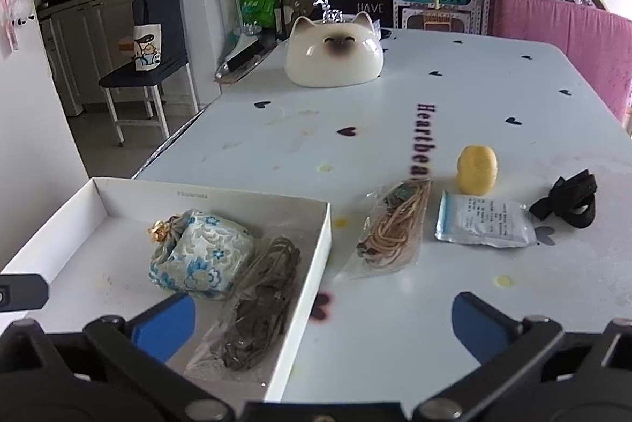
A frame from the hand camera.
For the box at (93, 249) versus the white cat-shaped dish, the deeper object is the white cat-shaped dish.
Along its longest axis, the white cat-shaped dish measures 16.6 cm.
